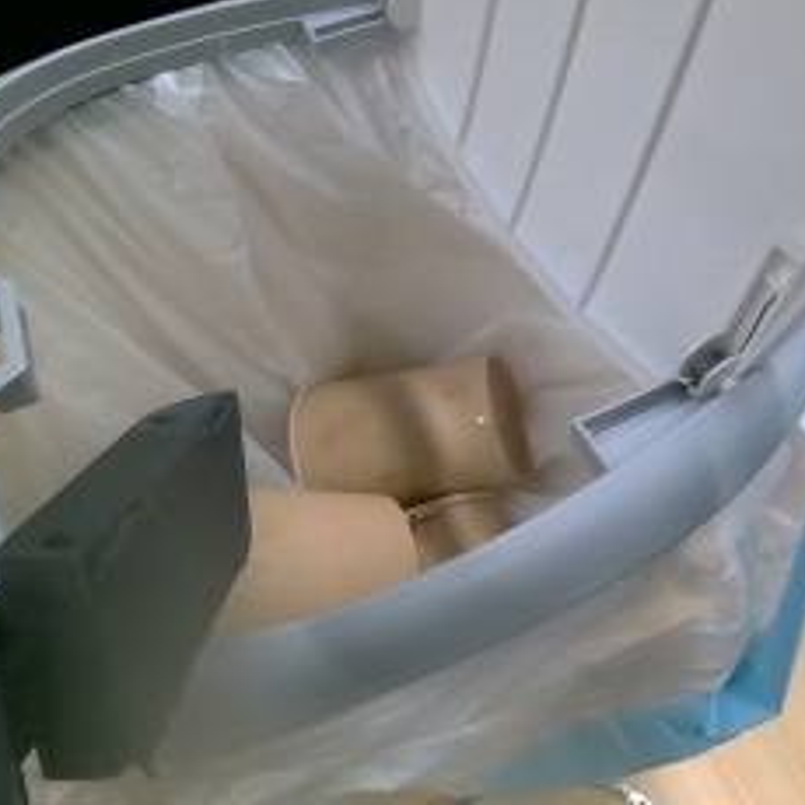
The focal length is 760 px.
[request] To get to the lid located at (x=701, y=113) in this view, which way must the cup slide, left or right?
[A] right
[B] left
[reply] A
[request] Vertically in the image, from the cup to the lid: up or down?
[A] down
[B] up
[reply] B
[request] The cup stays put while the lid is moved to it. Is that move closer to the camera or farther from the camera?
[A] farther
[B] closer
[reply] A
